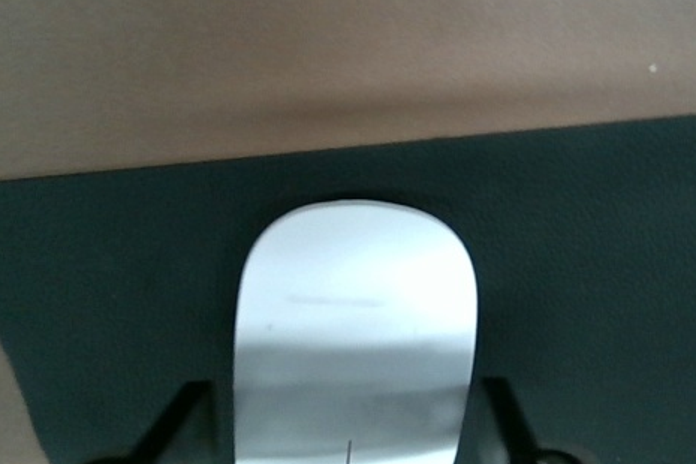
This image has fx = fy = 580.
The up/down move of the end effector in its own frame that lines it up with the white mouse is 2.1 cm up.
